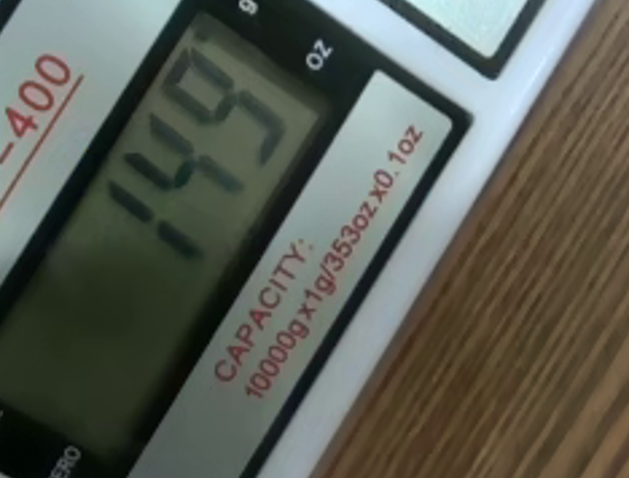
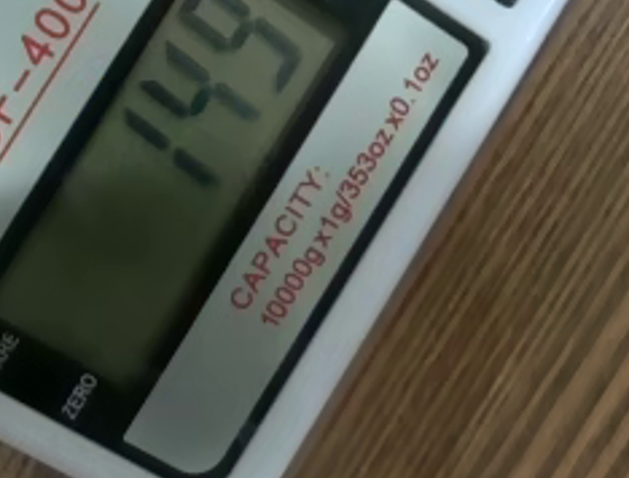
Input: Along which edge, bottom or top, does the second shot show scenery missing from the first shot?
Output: bottom
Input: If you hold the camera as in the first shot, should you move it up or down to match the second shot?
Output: down
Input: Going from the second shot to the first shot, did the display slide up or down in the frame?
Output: down
